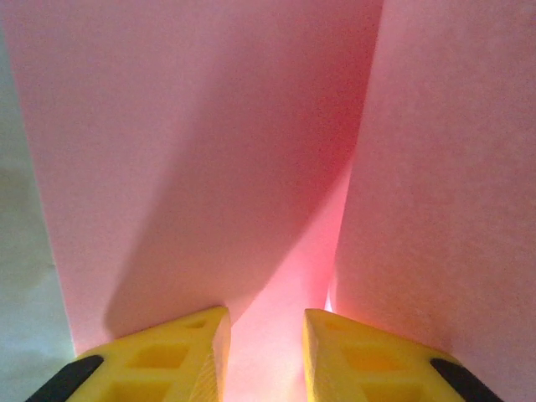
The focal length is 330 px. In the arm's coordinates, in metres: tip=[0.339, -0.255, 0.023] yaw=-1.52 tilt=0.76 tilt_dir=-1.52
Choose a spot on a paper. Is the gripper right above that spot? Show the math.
Paper: at (209, 151)
Where the gripper would land: (256, 317)
Offset right in the image ≈ -0.011 m
Offset up in the image ≈ 0.053 m
Image right, in the arm's axes = (cos(yaw), sin(yaw)) = (cos(-1.52), sin(-1.52)) = (0.051, -0.999)
Image up, in the arm's axes = (-sin(yaw), cos(yaw)) = (0.999, 0.051)
Move = offset right * image right + offset up * image up = -0.011 * (0.051, -0.999) + 0.053 * (0.999, 0.051) = (0.052, 0.014) m
New position = tip + move = (0.339, -0.255) + (0.052, 0.014) = (0.391, -0.241) m
Length of the move = sqrt(0.052^2 + 0.014^2) = 0.054 m
Lined up (within 0.02 m)? 0.054 >= 0.02, so no
